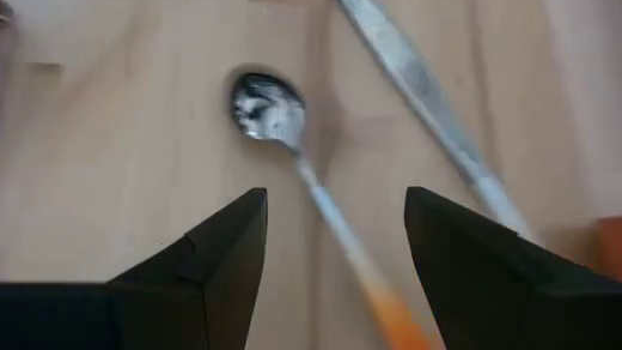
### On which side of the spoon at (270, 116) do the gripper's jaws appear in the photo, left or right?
right

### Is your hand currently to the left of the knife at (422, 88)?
yes

